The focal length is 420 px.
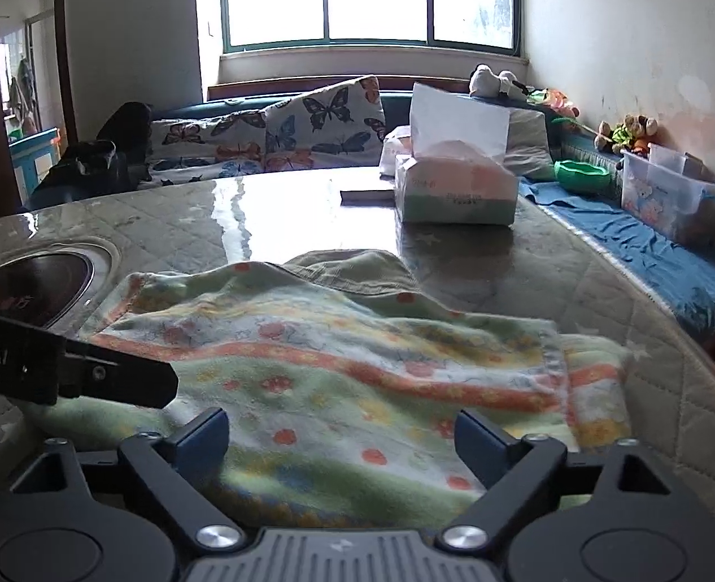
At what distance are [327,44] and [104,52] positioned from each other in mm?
1449

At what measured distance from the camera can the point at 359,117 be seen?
6.057 ft

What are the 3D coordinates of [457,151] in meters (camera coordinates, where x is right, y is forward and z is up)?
(0.108, 0.424, 0.150)

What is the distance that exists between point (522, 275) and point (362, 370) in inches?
7.71

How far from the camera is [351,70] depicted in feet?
8.076

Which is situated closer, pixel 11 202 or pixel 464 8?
pixel 11 202

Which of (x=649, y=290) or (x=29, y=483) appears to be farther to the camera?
(x=649, y=290)

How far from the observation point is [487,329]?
0.776 ft

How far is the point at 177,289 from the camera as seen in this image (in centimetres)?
26.9

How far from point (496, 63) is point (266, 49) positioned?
156.0 centimetres

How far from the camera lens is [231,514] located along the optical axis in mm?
134

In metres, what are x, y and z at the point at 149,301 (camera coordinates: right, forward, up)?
(-0.142, 0.263, -0.006)

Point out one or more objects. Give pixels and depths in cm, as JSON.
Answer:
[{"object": "flowered green towel", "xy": [341, 368], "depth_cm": 19.1}, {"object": "quilted table", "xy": [680, 419], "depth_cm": 18.0}]

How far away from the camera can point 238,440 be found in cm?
15.6

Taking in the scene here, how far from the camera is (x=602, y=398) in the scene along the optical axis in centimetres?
17.6

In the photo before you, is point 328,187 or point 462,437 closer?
point 462,437

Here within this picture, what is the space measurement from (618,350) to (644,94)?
6.631 ft

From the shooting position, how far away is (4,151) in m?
1.951
